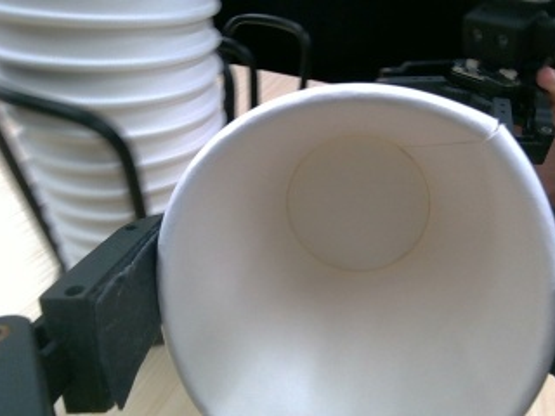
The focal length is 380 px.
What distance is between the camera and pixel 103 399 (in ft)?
0.215

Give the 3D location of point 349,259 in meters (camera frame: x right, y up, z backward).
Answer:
(0.022, -0.016, -0.116)

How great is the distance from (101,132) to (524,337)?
4.93 inches

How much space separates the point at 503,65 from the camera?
0.241 metres

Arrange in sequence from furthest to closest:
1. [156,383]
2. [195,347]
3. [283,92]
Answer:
[283,92]
[156,383]
[195,347]

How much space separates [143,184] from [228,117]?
72 millimetres

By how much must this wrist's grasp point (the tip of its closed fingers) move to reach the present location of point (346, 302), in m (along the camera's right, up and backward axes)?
(0.005, -0.020, 0.005)

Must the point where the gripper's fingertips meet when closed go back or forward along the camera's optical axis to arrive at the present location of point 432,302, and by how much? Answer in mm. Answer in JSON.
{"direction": "back", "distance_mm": 20}

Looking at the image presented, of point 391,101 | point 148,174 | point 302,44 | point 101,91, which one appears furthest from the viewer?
point 302,44

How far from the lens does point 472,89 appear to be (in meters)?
0.249

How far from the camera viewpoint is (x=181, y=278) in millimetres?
82

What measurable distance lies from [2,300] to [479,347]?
24.2cm

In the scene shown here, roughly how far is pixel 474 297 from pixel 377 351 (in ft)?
0.091

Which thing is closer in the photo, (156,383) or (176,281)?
(176,281)

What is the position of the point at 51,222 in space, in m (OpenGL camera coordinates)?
(-0.105, -0.007, -0.178)

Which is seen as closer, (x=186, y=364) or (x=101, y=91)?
(x=186, y=364)

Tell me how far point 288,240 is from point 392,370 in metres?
0.045

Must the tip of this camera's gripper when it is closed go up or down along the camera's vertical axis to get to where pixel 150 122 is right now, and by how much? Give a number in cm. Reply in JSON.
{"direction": "up", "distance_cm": 3.9}

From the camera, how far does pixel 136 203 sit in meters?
0.143

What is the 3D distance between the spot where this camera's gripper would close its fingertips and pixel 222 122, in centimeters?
9.7

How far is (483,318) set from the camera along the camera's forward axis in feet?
0.256

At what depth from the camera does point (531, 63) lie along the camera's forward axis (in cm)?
23.4

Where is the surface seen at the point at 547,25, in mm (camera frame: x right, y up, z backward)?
(162, 110, -218)

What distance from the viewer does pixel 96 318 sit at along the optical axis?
0.062 meters

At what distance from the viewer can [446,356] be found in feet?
0.270

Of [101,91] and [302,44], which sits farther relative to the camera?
[302,44]
